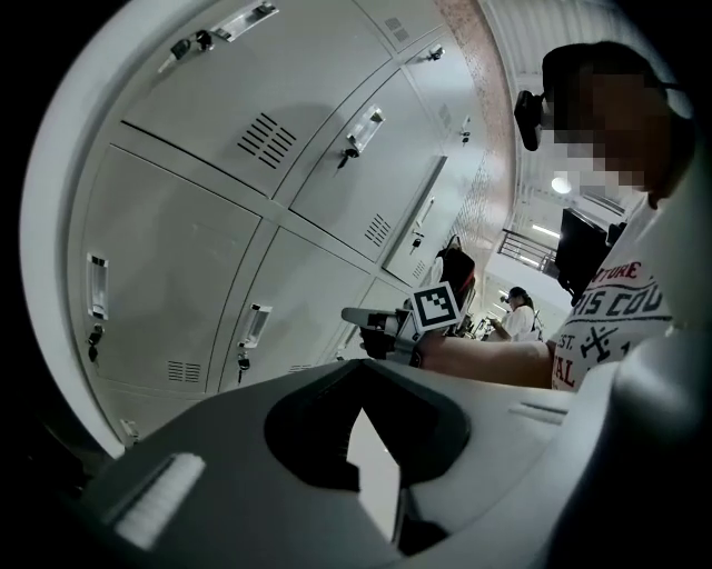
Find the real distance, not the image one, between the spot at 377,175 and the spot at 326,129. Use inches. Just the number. 5.6
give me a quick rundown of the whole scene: A fisheye view, tilted, shows a wall of metal lockers with keys hanging from the locks. A person with a blurred face and a printed T-shirt stands on the right, with a device on their hand. Another person is visible in the background under ceiling lights, and part of the gripper fills the bottom of the frame.
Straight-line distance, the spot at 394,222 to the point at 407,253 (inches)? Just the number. 4.7
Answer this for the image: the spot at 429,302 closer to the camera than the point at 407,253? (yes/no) yes
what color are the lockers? light grey
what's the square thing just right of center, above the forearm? It's a black and white fiducial-style marker mounted near the person's wrist.
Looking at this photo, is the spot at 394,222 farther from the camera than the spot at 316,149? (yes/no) yes
